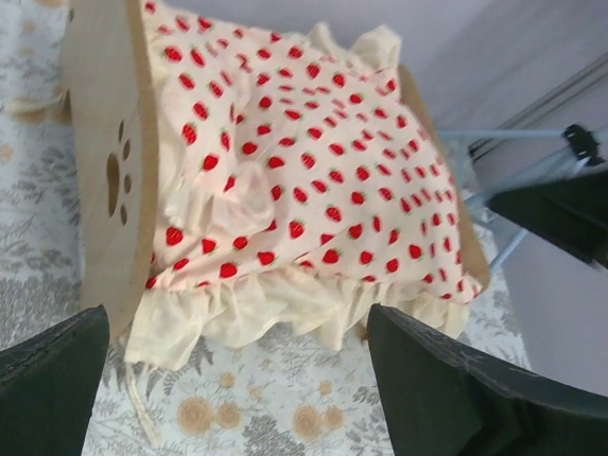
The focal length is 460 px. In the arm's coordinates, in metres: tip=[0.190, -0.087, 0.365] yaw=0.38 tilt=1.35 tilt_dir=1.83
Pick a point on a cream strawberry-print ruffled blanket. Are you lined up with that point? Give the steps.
Cream strawberry-print ruffled blanket: at (308, 233)
Where the gripper would land if it went straight down: (74, 421)
Offset right in the picture ~ 0.161 m
Offset up in the picture ~ 0.162 m
Picture right, in the arm's axes = (cos(yaw), sin(yaw)) = (cos(0.38), sin(0.38)) = (0.929, 0.371)
Picture up, in the arm's axes = (-sin(yaw), cos(yaw)) = (-0.371, 0.929)
Move = offset right * picture right + offset up * picture up = 0.161 * (0.929, 0.371) + 0.162 * (-0.371, 0.929) = (0.089, 0.210) m
Goal = tip + move = (0.190, -0.087) + (0.089, 0.210) = (0.279, 0.123) m
Length of the move = sqrt(0.089**2 + 0.210**2) = 0.228 m
Lined up (within 0.02 m)? 0.228 >= 0.02, so no
